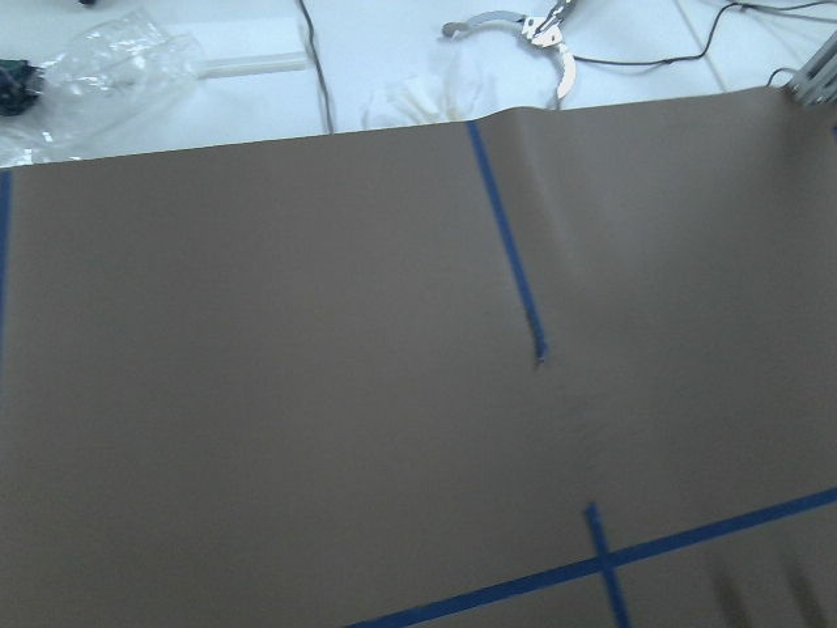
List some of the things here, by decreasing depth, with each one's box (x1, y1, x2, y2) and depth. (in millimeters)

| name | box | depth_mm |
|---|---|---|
| clear plastic bag | [362, 51, 497, 130] | 734 |
| clear plastic bag | [0, 10, 203, 167] | 663 |
| black plastic part | [0, 60, 42, 116] | 611 |
| blue tape strip | [467, 122, 548, 362] | 538 |
| blue tape strip | [0, 170, 12, 357] | 487 |
| brown paper sheet | [0, 90, 837, 628] | 453 |
| blue tape strip | [585, 502, 632, 628] | 447 |

